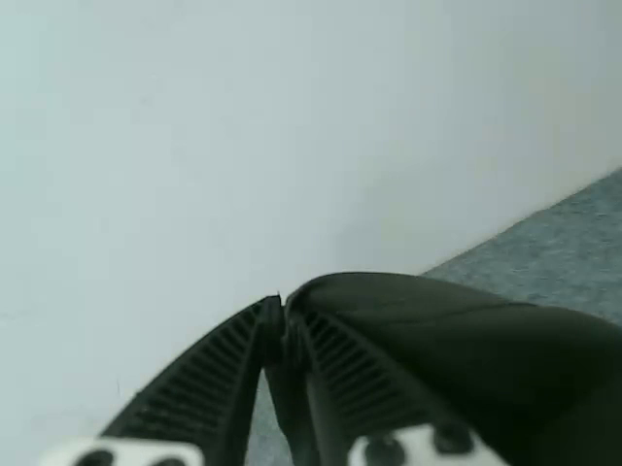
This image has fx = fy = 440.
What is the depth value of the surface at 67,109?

0.362 m

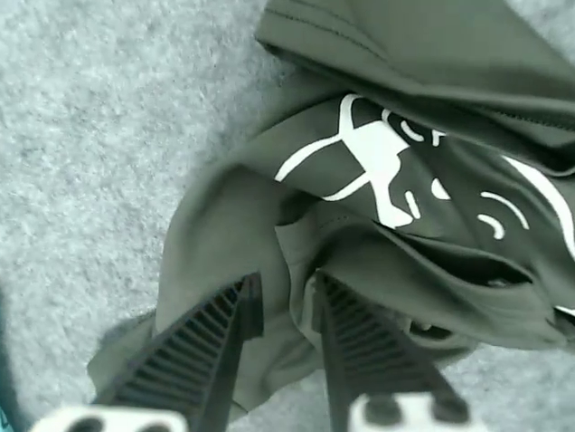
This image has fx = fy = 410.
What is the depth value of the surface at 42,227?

0.189 m

